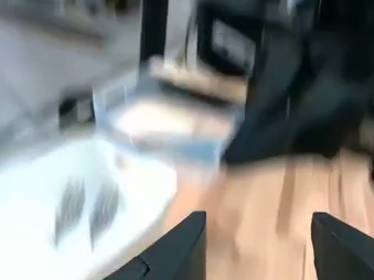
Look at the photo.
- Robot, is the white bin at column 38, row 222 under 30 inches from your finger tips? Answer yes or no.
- Yes
